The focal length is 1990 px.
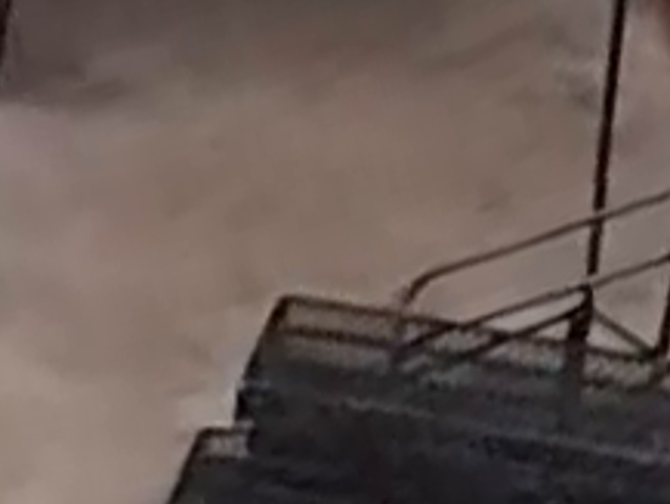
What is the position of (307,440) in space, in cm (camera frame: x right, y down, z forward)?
(-2.2, 15.0, 159.3)

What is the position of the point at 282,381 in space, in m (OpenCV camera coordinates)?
(-0.041, 0.102, 1.587)

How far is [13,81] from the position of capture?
243.8cm

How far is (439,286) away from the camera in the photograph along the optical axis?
5.147 ft

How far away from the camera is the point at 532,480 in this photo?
155.4 centimetres

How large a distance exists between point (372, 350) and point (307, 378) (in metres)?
0.055

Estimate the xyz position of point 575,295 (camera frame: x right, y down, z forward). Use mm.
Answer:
(190, 34, 1566)

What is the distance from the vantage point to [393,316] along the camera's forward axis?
5.205ft

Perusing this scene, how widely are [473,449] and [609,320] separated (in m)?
0.148

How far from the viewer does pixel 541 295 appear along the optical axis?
1.565 meters

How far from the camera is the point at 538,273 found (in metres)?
1.543

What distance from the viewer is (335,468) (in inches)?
62.61

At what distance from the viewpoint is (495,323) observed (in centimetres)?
157.7

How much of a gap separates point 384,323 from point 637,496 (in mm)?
242

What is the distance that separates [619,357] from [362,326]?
0.203m

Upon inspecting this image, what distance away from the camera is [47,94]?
8.073ft
